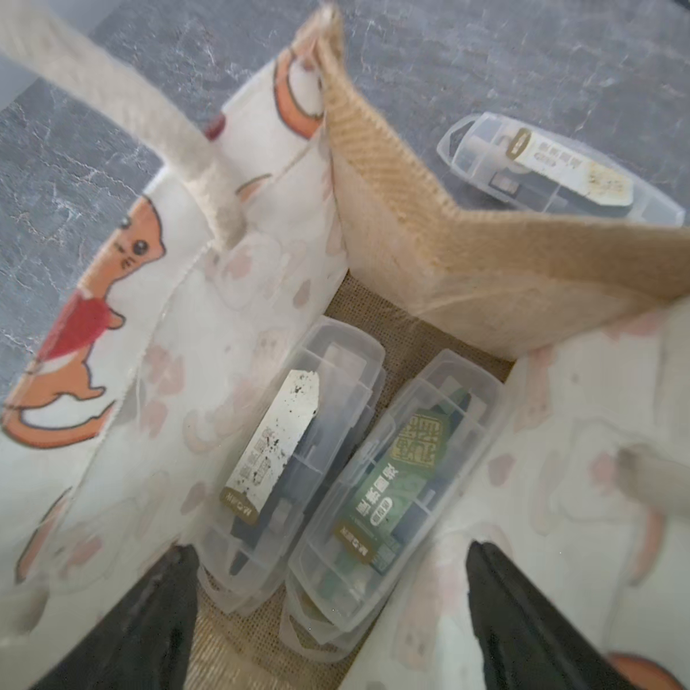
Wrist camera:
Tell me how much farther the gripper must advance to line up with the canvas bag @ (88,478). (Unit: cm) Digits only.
2.4
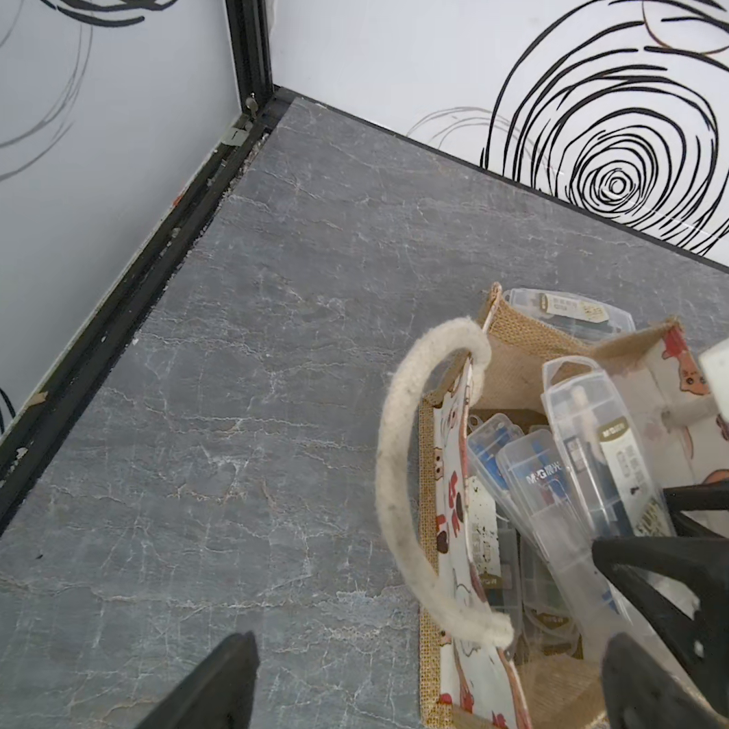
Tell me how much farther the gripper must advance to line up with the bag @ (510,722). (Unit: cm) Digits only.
5.0
